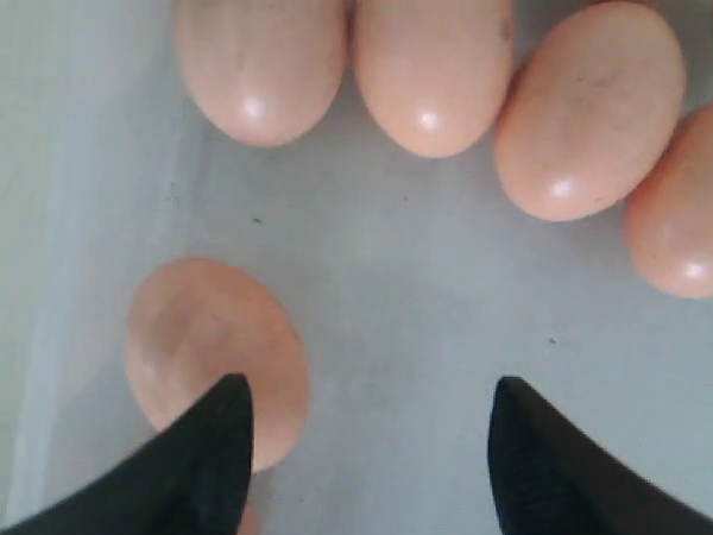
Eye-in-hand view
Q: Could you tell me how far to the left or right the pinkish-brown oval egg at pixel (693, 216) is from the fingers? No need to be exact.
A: 8 centimetres right.
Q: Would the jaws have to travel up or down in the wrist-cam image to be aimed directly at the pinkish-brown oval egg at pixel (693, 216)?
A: Up.
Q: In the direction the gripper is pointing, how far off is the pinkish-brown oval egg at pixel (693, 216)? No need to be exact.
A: 4 centimetres.
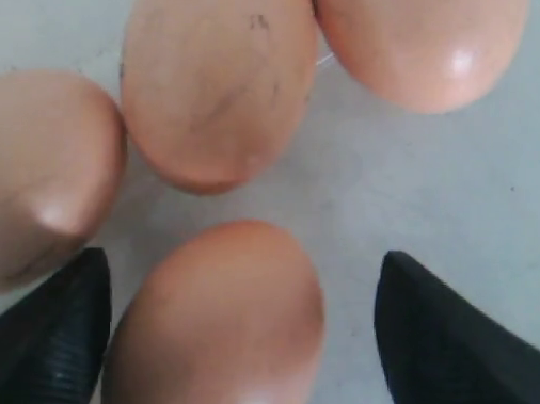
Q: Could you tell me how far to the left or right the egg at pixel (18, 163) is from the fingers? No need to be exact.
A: 4 centimetres left.
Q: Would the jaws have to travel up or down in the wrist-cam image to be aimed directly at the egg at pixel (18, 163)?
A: Up.
